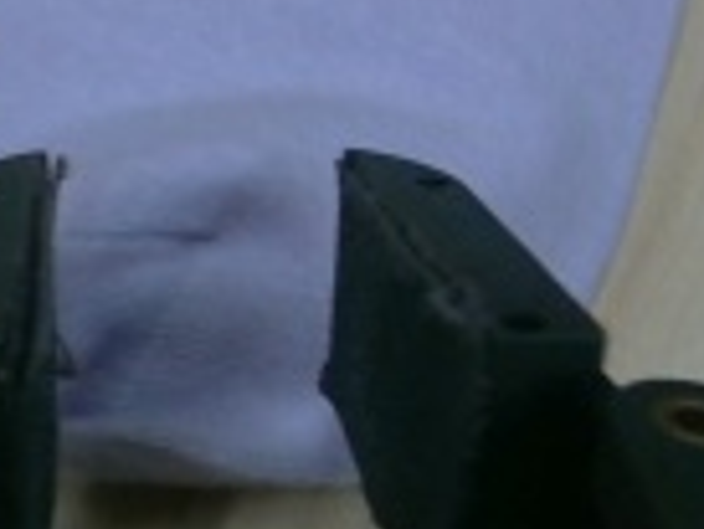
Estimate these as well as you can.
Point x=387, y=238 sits 87 mm from the camera.
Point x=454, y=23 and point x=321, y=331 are 58 mm apart.
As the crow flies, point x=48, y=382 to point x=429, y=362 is 27 mm.
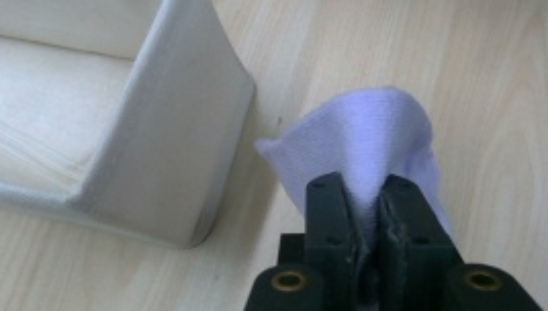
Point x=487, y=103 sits 235 mm from the camera.
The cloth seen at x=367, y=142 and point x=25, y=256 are 223 mm apart.
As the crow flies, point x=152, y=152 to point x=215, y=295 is 92 mm.
